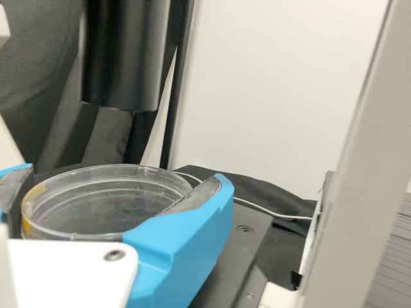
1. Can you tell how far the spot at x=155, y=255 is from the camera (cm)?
6.8
